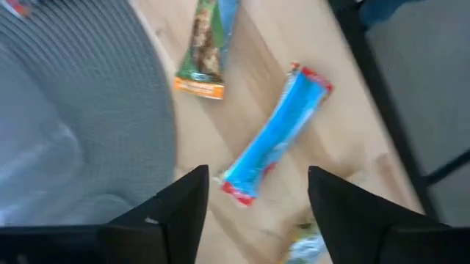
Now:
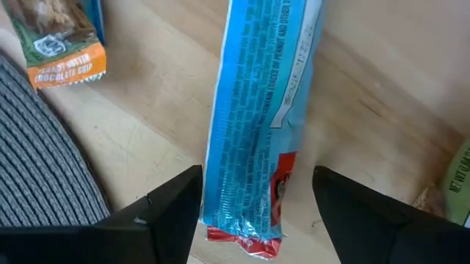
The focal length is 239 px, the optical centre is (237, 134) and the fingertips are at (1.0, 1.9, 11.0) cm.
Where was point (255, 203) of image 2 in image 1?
[254, 177]
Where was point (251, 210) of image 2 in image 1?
[251, 179]
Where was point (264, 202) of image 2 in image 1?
[258, 178]
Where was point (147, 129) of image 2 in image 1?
[214, 129]
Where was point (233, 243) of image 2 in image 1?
[233, 195]
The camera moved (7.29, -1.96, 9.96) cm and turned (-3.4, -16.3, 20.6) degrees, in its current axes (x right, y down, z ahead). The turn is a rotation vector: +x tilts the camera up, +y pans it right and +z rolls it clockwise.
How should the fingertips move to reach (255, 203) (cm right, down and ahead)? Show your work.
In image 1: (254, 177)
Lens distortion: small
Without the rotation = (254, 177) rotated by (3.4, 16.3, -20.6) degrees = (337, 143)
Disparity in x = 337 − 255 = 82 px
Pixels from centre = 337 − 237 = 100 px
Depth = (focal length × move right − pixels from centre × move ahead) ÷ disparity = (239 × 7.29 − 100 × 9.96) ÷ 82 = (1742.31 − 996) ÷ 82 = 746.31 ÷ 82 = 9.1 cm
Right of the camera = (x − centre x) × depth ÷ focal length = (255 − 237) × 9.1 ÷ 239 = 0.7 cm
Down from the camera = (y − centre y) × depth ÷ focal length = (203 − 134) × 9.1 ÷ 239 = 2.6 cm
From the fingertips = (right, down, depth) − fingertips = (0.7, 2.6, 9.1) − (1.0, 1.9, 11.0) = (-0.3, 0.7, -1.9) cm
Would the fingertips close on that exact spot? yes
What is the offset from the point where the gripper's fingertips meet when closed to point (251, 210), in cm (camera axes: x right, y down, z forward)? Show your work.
In image 1: (251, 179)
Lens distortion: small
Without the rotation = (251, 179) rotated by (3.4, 16.3, -20.6) degrees = (334, 146)
Disparity in x = 334 − 251 = 83 px
Pixels from centre = 334 − 237 = 97 px
Depth = (focal length × move right − pixels from centre × move ahead) ÷ disparity = (239 × 7.29 − 97 × 9.96) ÷ 83 = (1742.31 − 966.12) ÷ 83 = 776.19 ÷ 83 = 9.4 cm
Right of the camera = (x − centre x) × depth ÷ focal length = (251 − 237) × 9.4 ÷ 239 = 0.6 cm
Down from the camera = (y − centre y) × depth ÷ focal length = (210 − 134) × 9.4 ÷ 239 = 3.0 cm
From the fingertips = (right, down, depth) − fingertips = (0.6, 3.0, 9.4) − (1.0, 1.9, 11.0) = (-0.4, 1.1, -1.6) cm
Would the fingertips close on that exact spot? yes
